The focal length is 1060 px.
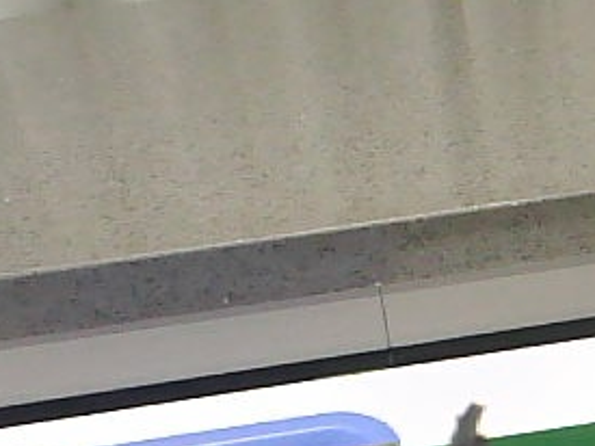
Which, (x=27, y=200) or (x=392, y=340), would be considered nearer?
(x=392, y=340)

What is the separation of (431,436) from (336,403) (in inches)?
2.57

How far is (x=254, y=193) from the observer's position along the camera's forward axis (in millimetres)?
642

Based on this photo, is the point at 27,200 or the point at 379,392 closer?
the point at 379,392

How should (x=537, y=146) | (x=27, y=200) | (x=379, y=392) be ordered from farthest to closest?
(x=27, y=200) → (x=537, y=146) → (x=379, y=392)

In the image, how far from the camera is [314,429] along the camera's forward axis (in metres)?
0.512

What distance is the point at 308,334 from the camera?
609mm

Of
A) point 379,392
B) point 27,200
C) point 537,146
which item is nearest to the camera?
point 379,392

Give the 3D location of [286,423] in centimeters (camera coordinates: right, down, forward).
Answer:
(-0.6, 9.8, 52.2)

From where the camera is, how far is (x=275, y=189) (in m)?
0.640

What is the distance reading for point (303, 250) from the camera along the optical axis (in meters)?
0.582

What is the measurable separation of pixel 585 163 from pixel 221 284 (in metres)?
0.217

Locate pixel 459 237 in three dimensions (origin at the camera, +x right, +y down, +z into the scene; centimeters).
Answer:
(8.8, 0.7, 57.8)

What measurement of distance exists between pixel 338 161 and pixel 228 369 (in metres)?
0.146

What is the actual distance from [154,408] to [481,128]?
26.5cm

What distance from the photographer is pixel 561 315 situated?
601 mm

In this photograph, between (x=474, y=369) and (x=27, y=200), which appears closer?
(x=474, y=369)

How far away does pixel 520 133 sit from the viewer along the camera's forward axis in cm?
65.8

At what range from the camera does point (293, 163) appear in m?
0.676

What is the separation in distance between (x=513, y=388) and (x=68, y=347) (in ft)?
0.813

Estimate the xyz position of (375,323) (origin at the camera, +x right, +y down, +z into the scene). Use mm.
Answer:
(44, 57, 605)

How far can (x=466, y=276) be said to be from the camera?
590 mm

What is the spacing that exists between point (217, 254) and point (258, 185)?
81 millimetres
